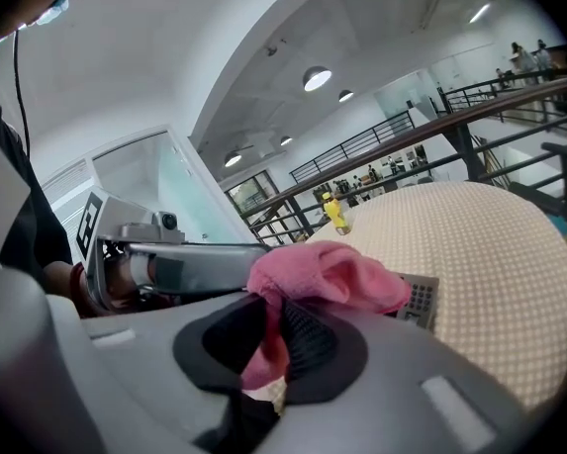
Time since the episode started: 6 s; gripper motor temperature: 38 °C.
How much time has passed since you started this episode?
6 seconds have passed since the episode started.
Which is at a greater distance from the camera, pixel (334, 114) or pixel (197, 115)? Answer in a sentence.
From the camera's viewpoint, the farther of pixel (334, 114) and pixel (197, 115) is pixel (334, 114).
Could you tell me how far apart pixel (236, 266) and pixel (197, 115) really are? Answer in a sentence.
From pixel (236, 266) to pixel (197, 115) it is 2.0 meters.
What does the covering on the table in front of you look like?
The table has a pale beige covering with a checked pattern.
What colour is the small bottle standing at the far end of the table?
The bottle is yellow.
Are the camera and the cloth at (329, 273) less than 0.2 meters apart? Reply YES or NO.
YES
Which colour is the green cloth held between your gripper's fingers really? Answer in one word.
Pink
What distance separates pixel (381, 237) from the camera? Answer in a sentence.
Pixel (381, 237) appears at a camera distance of 0.6 meters.
